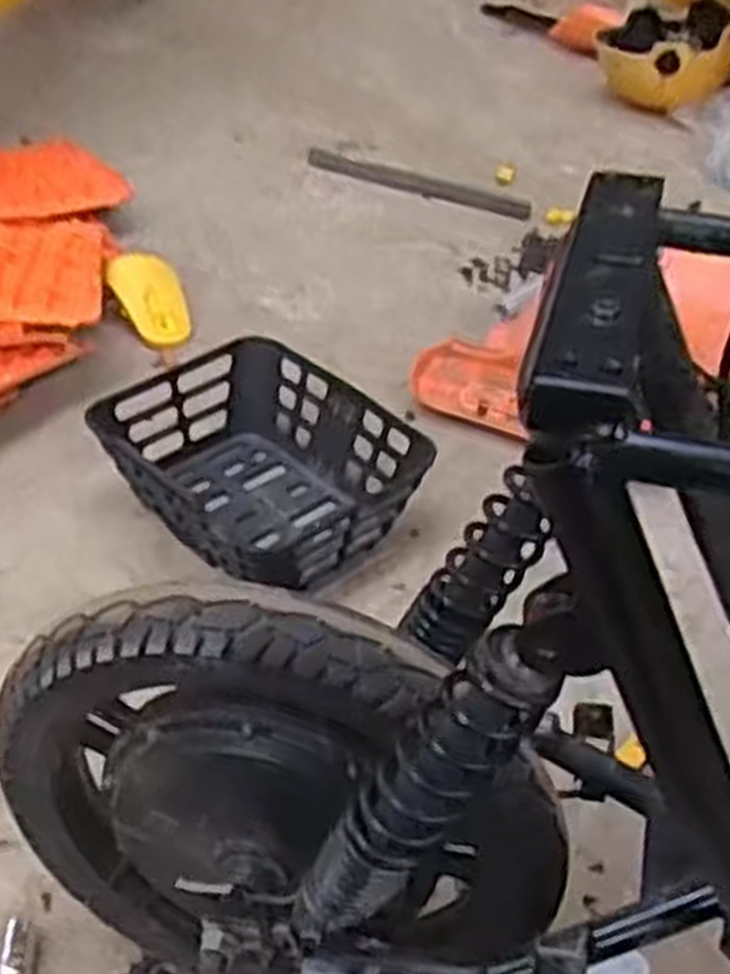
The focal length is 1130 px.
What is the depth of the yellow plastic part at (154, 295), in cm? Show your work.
Edge pixels: (125, 252), (177, 348)
Physical span: about 14.9 cm
Apparent span = sqrt((177 - 125)^2 + (348 - 252)^2) = 109 px
Distance from the camera = focal length * physical span / apparent span = 1130 * 14.9 / 109 = 154.5 cm
